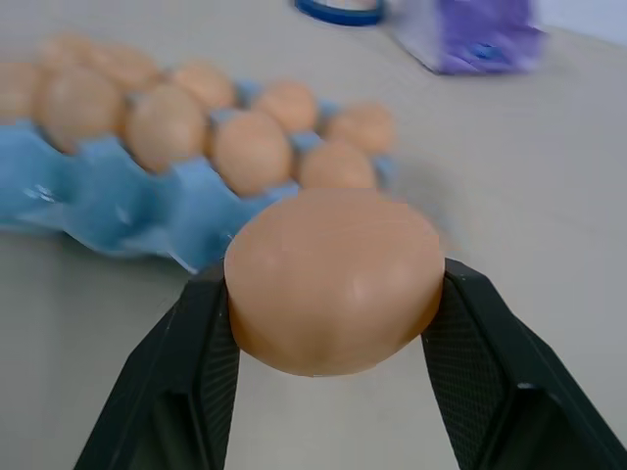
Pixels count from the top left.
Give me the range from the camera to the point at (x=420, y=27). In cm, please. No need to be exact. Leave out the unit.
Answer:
39
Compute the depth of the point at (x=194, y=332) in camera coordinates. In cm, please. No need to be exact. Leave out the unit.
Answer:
7
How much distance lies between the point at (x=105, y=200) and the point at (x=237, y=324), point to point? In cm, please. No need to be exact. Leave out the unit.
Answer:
14
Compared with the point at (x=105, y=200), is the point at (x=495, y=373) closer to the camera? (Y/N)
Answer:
Y
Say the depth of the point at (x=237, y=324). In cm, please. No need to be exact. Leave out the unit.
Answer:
8
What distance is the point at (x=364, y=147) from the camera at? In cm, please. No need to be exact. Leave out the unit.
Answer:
23
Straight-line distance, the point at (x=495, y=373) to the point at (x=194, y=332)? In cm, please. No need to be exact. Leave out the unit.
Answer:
5
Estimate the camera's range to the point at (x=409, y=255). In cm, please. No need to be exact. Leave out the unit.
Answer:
8
